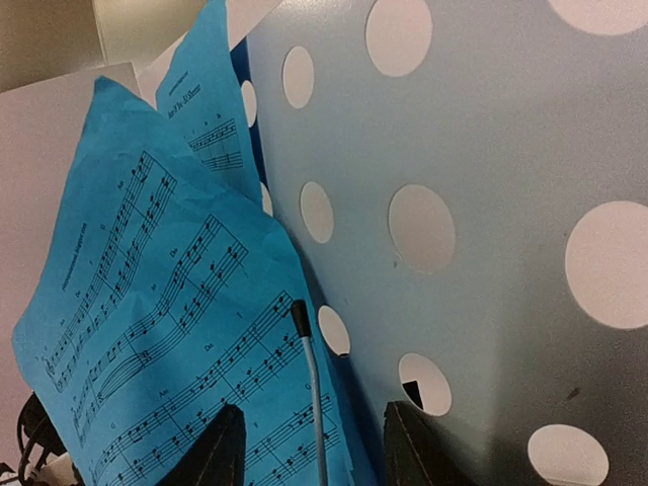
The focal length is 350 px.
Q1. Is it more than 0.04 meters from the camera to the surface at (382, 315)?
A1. Yes.

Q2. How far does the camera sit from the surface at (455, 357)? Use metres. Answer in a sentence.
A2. The distance from the camera to the surface at (455, 357) is 0.073 meters.

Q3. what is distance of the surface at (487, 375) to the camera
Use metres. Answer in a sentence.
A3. The estimated depth of the surface at (487, 375) from the camera is 0.065 meters.

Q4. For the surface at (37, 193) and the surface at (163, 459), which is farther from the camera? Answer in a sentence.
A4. From the camera's viewpoint, the farther of the surface at (37, 193) and the surface at (163, 459) is the surface at (37, 193).

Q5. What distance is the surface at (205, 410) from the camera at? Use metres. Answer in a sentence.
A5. The surface at (205, 410) lies at roughly 0.131 meters from the camera.

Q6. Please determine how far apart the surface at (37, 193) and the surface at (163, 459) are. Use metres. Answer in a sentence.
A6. As the crow flies, the surface at (37, 193) to the surface at (163, 459) is 0.715 meters.

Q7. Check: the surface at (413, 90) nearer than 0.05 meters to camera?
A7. No.

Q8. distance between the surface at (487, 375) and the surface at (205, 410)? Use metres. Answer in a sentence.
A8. distance from the surface at (487, 375) to the surface at (205, 410) is roughly 0.115 meters

